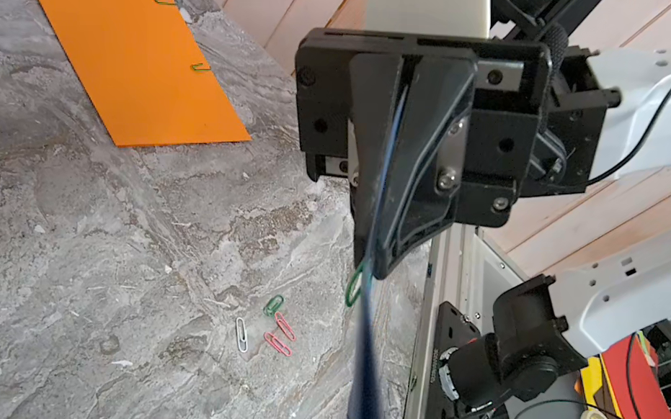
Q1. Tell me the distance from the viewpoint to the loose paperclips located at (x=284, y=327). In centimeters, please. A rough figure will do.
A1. 40

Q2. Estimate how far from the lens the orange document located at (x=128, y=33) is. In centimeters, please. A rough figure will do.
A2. 47

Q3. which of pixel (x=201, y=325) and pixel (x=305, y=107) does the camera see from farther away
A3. pixel (x=201, y=325)

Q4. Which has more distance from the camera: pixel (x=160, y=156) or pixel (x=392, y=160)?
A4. pixel (x=160, y=156)

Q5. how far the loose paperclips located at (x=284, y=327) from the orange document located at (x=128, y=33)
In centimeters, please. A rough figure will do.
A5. 29

